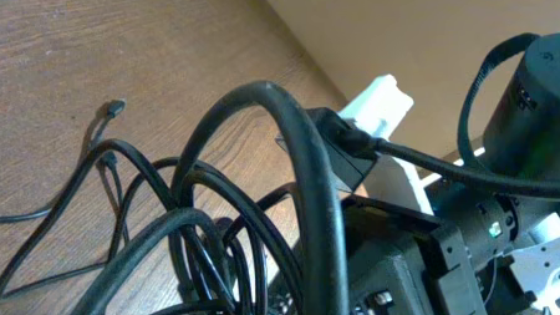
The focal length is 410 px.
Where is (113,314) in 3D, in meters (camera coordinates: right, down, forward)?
(-0.101, 0.096, 0.254)

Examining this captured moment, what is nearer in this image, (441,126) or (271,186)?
(271,186)

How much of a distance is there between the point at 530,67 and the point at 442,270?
0.100 meters

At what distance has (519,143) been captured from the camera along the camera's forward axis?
0.611ft

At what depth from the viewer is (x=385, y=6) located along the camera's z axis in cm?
83.1

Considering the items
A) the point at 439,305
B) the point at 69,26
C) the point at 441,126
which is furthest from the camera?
the point at 441,126

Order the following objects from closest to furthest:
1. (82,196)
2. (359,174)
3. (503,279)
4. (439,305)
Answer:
1. (439,305)
2. (359,174)
3. (82,196)
4. (503,279)

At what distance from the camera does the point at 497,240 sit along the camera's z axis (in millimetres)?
209

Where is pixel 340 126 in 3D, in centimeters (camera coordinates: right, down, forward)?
(2.9, -1.5, 19.0)

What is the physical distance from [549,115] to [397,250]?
90 mm

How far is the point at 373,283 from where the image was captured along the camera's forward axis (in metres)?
0.172

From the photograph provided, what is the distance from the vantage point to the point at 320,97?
0.809 m

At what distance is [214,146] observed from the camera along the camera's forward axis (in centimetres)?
43.8

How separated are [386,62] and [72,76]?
68.0 cm

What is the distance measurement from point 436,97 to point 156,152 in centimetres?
69.4

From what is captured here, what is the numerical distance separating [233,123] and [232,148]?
4.5cm

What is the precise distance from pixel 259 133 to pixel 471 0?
550 mm

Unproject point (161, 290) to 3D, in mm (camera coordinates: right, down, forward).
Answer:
(-82, 93, 287)

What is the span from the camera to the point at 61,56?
13.76 inches

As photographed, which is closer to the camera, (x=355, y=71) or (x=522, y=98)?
(x=522, y=98)

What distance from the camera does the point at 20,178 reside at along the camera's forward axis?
0.863 ft

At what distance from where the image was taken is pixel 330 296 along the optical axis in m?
0.059

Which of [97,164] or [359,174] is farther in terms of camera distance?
[97,164]
